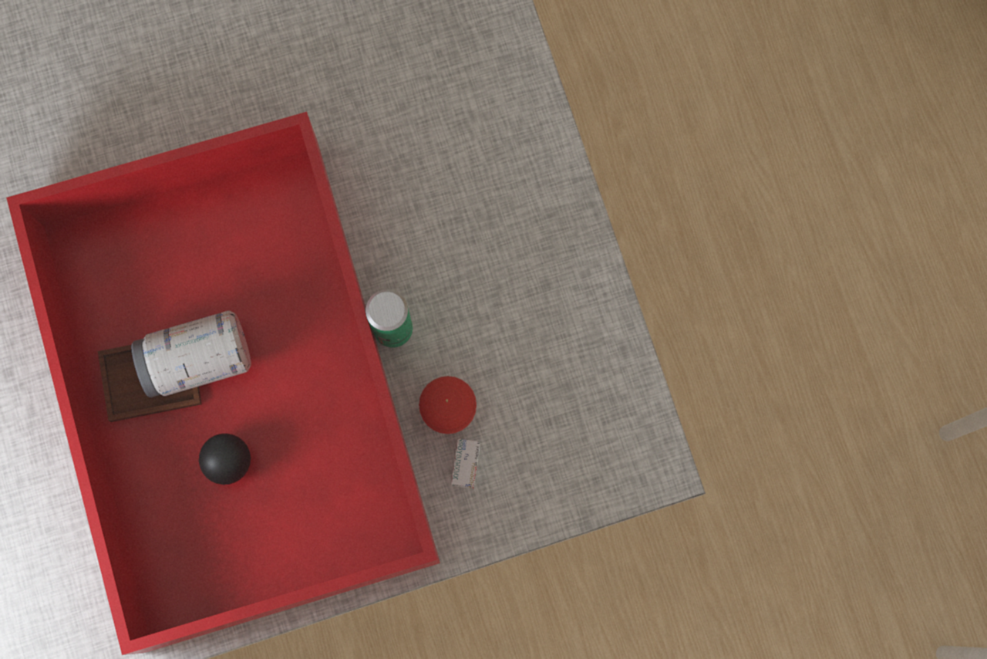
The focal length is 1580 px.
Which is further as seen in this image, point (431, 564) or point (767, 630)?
point (767, 630)

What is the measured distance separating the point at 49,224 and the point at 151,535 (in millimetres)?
444

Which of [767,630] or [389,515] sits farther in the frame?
[767,630]

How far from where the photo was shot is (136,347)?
6.684ft

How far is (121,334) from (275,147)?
0.324 m

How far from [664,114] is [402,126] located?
0.842 metres

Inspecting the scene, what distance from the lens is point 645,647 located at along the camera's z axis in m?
2.713

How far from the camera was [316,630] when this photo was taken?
2.717m

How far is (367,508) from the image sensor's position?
2.076 m

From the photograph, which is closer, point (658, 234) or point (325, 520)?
point (325, 520)

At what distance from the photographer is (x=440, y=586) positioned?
2.731 metres

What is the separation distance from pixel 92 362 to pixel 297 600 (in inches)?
17.57

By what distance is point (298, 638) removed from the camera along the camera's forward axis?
8.907 ft

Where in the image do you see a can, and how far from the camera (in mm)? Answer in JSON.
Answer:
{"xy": [389, 318], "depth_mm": 1988}

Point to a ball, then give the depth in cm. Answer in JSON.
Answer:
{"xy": [224, 458], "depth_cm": 202.1}

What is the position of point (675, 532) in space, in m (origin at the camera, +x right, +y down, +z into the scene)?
(0.316, 0.351, 2.748)

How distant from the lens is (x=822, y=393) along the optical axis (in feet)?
9.162

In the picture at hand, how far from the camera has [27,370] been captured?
83.12 inches

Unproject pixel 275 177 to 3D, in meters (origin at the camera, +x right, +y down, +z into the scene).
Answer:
(-0.297, -0.206, 2.156)
